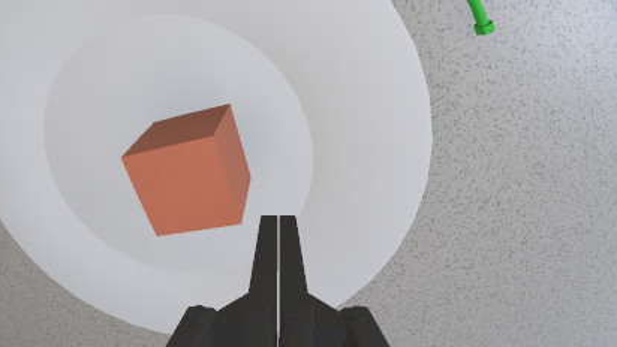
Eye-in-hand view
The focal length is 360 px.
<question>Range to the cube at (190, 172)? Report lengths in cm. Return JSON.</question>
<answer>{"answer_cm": 12.9}</answer>
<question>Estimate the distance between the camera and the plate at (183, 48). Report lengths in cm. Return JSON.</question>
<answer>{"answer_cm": 14.4}</answer>
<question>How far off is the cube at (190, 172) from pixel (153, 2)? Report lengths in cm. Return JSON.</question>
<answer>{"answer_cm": 7.7}</answer>
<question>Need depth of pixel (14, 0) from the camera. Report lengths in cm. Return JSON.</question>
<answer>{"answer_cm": 11.4}</answer>
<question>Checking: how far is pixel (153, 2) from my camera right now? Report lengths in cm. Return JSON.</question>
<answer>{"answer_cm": 13.1}</answer>
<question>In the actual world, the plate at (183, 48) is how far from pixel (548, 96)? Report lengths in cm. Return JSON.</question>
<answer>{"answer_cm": 18.7}</answer>
